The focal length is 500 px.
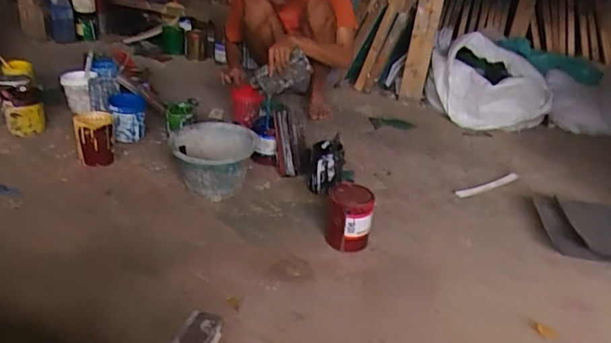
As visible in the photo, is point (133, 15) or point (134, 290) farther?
point (133, 15)

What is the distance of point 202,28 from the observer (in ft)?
8.241

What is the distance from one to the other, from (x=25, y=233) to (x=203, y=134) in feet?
1.628

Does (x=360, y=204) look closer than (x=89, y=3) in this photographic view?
Yes

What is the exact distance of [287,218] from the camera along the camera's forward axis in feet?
4.323

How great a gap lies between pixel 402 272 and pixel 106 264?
0.672 meters

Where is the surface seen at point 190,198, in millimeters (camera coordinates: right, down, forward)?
(-305, 70, 1308)

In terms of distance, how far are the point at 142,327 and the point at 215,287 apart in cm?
17.9

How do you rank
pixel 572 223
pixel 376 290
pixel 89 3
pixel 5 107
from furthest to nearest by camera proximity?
pixel 89 3
pixel 5 107
pixel 572 223
pixel 376 290

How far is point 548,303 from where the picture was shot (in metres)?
1.074

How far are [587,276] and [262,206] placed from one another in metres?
0.814

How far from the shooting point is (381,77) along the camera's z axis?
6.917ft

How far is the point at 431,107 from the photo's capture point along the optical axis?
2.030 metres

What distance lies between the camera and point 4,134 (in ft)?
4.769

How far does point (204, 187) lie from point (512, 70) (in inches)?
52.02

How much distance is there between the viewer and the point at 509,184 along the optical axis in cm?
153.9

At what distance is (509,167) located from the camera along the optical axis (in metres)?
1.613

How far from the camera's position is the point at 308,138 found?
6.027ft

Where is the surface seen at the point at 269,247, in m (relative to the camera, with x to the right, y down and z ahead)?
(-0.088, 0.188, 1.217)

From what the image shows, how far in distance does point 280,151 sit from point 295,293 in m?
0.528

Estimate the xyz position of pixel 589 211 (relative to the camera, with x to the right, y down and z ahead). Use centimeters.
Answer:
(76.8, 10.8, 134.0)

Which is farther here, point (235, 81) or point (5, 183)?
point (235, 81)

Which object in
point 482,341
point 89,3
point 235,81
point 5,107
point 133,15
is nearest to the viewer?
point 482,341
